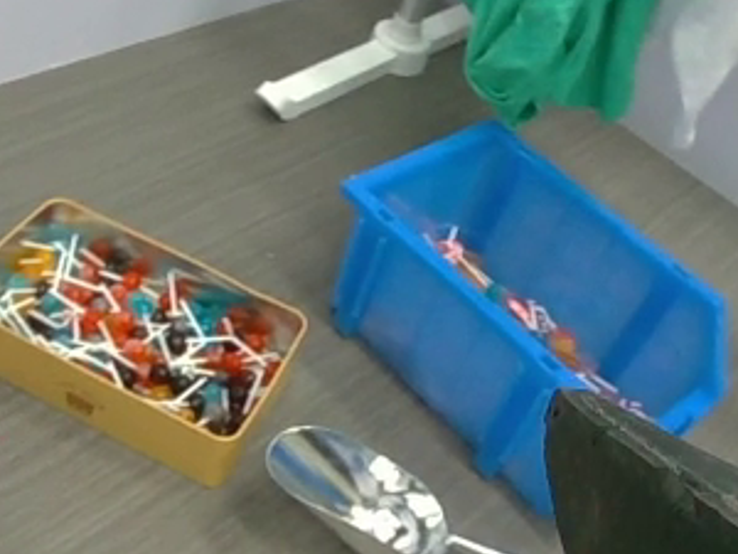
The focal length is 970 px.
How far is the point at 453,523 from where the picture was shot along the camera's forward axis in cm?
58.7

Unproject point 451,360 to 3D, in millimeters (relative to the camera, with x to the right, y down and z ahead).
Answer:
(50, 52, 606)

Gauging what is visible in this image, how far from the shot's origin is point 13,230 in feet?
2.142

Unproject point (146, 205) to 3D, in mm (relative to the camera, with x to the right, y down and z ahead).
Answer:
(-166, -53, 706)

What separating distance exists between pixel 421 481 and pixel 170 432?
16.3 cm

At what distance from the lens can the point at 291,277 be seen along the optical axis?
69.6cm

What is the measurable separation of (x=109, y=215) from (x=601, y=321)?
35.7cm

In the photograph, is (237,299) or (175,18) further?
(175,18)

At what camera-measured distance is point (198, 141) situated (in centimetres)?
77.2

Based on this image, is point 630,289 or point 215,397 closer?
point 215,397

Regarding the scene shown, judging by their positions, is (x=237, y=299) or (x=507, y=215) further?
(x=507, y=215)

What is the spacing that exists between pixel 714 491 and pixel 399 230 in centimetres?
49.4

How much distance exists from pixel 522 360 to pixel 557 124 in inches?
17.27

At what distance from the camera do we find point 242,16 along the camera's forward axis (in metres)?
0.919

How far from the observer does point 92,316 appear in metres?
0.597

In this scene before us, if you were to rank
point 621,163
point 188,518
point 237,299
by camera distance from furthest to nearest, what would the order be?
point 621,163 → point 237,299 → point 188,518

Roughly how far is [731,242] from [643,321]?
10.12 inches

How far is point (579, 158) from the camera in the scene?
2.963 ft

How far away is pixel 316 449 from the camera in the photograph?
525mm

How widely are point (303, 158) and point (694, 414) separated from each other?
14.08 inches

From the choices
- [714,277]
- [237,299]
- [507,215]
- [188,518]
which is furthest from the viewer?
[714,277]

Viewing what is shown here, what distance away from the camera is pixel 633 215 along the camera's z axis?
86.3 cm

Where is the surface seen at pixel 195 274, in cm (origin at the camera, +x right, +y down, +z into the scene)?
(-11.4, -0.2, 62.9)
